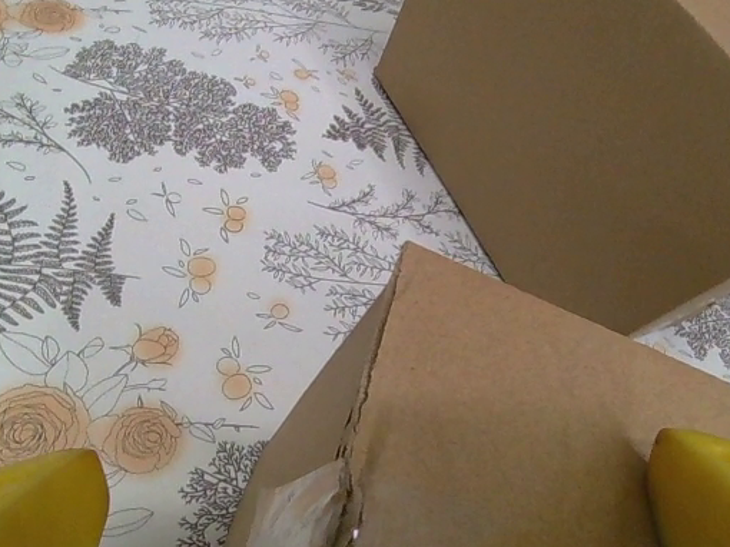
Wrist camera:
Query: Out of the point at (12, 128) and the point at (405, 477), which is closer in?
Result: The point at (405, 477).
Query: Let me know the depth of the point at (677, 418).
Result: 4.2 in.
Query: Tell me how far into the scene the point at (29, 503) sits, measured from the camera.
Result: 3.0 in.
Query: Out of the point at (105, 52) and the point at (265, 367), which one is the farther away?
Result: The point at (105, 52).
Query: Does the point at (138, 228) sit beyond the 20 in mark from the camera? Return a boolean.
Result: False
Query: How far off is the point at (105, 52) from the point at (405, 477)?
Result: 11.9 in.
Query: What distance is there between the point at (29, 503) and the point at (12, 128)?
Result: 9.6 in.
